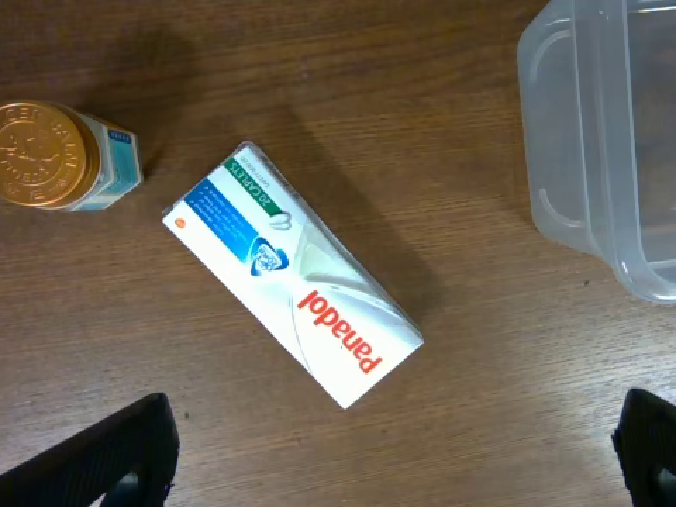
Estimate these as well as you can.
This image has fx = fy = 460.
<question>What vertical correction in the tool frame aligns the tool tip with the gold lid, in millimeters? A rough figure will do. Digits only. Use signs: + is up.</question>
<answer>32</answer>
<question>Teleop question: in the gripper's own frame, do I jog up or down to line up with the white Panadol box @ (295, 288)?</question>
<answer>down</answer>
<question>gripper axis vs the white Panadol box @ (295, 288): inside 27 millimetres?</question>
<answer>no</answer>
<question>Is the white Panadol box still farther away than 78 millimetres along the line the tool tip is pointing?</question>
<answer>yes</answer>
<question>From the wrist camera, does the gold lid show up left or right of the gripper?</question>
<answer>left</answer>
